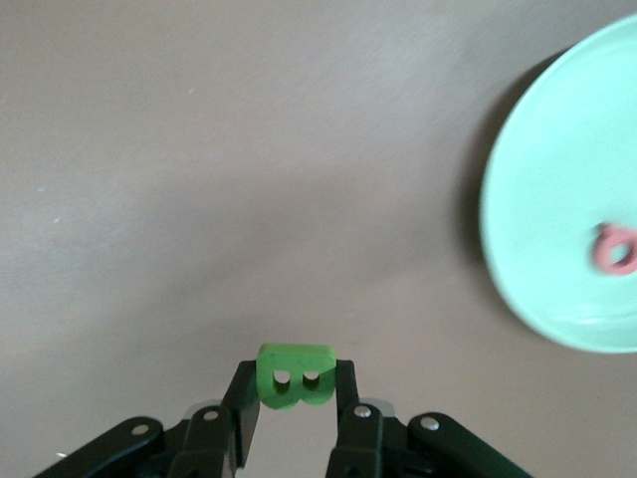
Input: I want to know how far the mint green plate at <557, 230> is from the camera.
Output: 24.7 centimetres.
Input: Depth to pixel <157, 143>, please.
Output: 23.1 centimetres.
Input: What is the depth value of pixel <159, 402>?
Output: 27.2 centimetres.
Input: Estimate how far from the lens the pink letter at <615, 249> is.
Output: 24.9 centimetres.
Input: How far into the scene is pixel <132, 175>, counting from the camera?
Output: 23.5 centimetres.
Input: Compare the depth of pixel <563, 183> and pixel <593, 432>; which is closer to the camera?
Output: Pixel <563, 183>.
